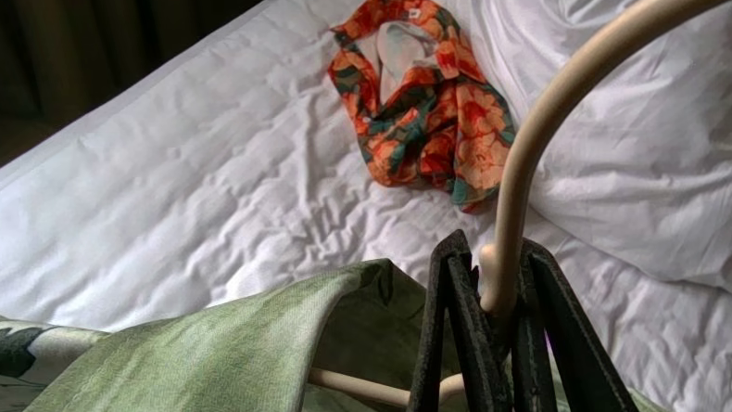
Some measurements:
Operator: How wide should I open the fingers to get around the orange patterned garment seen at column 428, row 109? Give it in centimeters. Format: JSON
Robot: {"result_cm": 22.2}
